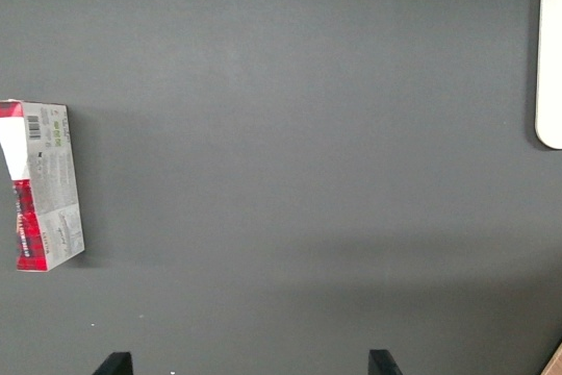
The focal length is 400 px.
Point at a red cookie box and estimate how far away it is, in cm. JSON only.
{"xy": [41, 183], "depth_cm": 51.6}
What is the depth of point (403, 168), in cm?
56.2
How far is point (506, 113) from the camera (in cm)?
53.9
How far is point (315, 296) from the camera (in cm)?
61.2
